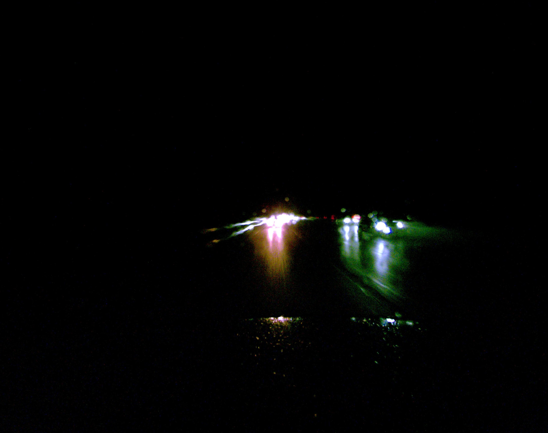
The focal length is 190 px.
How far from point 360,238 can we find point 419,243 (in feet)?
11.4

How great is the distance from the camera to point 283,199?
3468mm

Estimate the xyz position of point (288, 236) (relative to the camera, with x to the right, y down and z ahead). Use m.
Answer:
(1.15, 1.46, 16.11)

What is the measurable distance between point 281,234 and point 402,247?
10433 mm

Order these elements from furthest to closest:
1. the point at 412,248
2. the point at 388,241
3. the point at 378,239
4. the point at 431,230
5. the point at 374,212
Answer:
1. the point at 431,230
2. the point at 378,239
3. the point at 388,241
4. the point at 412,248
5. the point at 374,212

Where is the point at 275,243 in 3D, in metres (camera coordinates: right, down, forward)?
(0.01, 1.55, 11.84)

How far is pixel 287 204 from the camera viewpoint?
3361 mm

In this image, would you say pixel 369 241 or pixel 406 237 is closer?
pixel 369 241

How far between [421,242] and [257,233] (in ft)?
45.2

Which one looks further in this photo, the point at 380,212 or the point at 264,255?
the point at 264,255

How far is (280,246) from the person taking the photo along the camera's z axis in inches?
417

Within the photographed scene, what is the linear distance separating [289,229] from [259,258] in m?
15.9

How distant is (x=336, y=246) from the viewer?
10.0 meters

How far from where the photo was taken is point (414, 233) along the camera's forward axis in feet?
47.8

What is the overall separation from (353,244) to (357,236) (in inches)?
148

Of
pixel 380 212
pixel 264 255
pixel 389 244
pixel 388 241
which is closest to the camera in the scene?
pixel 380 212

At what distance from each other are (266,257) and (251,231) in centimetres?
1483

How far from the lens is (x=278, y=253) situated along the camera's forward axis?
8901 mm

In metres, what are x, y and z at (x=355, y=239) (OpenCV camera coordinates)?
(5.26, 1.36, 12.56)

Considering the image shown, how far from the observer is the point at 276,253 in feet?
28.9

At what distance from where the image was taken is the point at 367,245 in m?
10.3

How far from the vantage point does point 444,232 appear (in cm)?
1454

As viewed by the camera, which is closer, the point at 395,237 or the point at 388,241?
the point at 388,241
